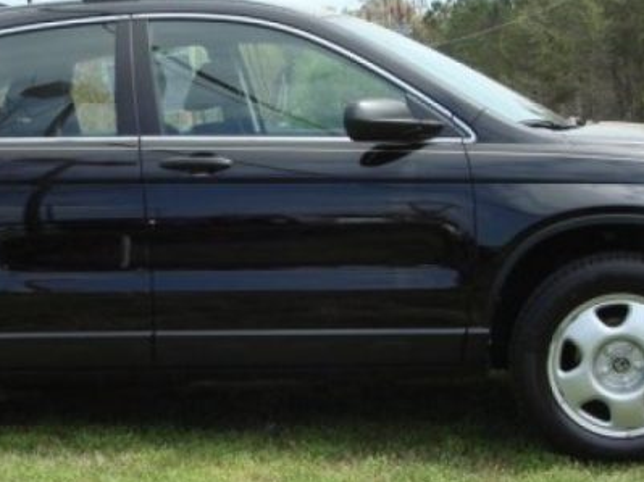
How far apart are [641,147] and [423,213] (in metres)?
0.84

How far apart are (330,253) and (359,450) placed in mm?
772

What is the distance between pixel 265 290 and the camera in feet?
14.9

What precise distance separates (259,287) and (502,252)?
920mm

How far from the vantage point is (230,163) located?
4.58 meters

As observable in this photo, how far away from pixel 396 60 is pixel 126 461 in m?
1.86

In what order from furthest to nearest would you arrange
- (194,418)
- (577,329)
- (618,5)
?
(618,5) → (194,418) → (577,329)

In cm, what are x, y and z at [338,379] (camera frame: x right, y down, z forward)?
(6, 54, 464)

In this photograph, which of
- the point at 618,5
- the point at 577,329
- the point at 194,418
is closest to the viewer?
the point at 577,329

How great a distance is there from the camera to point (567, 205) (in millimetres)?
4386

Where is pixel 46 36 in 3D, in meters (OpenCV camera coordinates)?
(-1.13, -0.84, 4.87)

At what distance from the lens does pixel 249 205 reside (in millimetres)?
4550

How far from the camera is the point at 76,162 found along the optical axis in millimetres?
4653

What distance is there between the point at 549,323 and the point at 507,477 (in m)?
0.59

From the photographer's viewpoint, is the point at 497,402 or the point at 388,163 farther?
the point at 497,402

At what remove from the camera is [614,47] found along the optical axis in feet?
257

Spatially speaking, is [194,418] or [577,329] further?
[194,418]

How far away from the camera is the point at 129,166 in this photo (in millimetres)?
4623

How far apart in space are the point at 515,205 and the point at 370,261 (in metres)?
0.57

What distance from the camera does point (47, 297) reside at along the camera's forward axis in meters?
4.66

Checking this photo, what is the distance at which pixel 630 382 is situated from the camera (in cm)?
436

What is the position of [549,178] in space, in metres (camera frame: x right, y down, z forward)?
(0.83, -0.23, 4.42)

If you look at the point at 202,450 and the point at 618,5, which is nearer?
the point at 202,450
